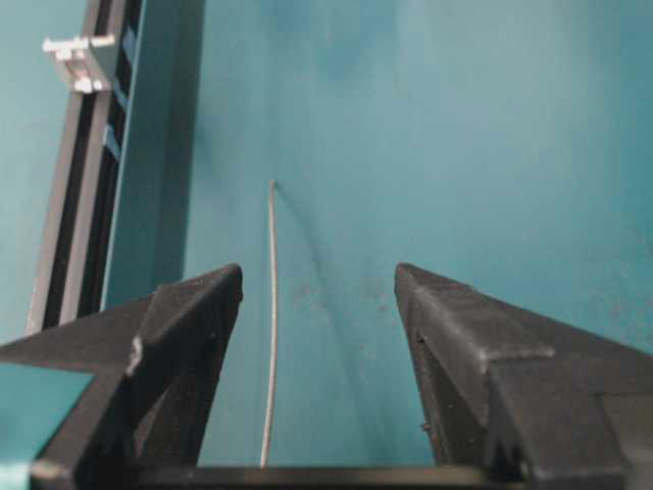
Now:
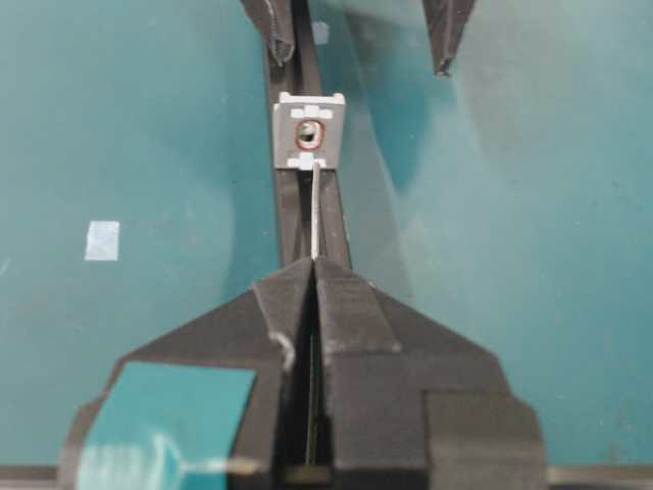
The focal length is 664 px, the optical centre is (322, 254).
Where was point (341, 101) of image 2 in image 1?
[86, 46]
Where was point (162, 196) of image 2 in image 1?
[28, 104]
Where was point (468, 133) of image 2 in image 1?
[283, 34]
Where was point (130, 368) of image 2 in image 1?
on the gripper
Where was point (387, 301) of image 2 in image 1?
on the gripper
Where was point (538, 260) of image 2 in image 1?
[301, 146]
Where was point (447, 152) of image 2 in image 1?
[258, 53]
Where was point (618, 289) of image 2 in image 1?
[359, 168]
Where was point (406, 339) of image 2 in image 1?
on the gripper
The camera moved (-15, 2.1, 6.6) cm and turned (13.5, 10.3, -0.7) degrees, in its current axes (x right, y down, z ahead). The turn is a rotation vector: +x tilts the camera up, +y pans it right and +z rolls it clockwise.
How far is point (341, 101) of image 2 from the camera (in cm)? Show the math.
Same point in image 1: (86, 46)
Lens distortion: small
With the camera's turn undone = (86, 46) rotated by (-13.5, -10.3, 0.7) degrees = (-43, 195)
Disparity in x = -43 − 341 = -384 px
Pixels from centre = -43 − 322 = -365 px
Depth = (focal length × move right − pixels from centre × move ahead) / disparity = (664 × (-15) − (-365) × 6.6) / (-384) = (-9960 − (-2409)) / (-384) = -7551 / (-384) = 19.7 cm
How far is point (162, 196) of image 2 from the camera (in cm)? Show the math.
Same point in image 1: (28, 104)
Lens distortion: small
With the camera's turn undone = (28, 104) rotated by (-13.5, -10.3, 0.7) degrees = (-117, 252)
Disparity in x = -117 − 162 = -279 px
Pixels from centre = -117 − 322 = -439 px
Depth = (focal length × move right − pixels from centre × move ahead) / disparity = (664 × (-15) − (-439) × 6.6) / (-279) = (-9960 − (-2897.4)) / (-279) = -7062.6 / (-279) = 25.3 cm
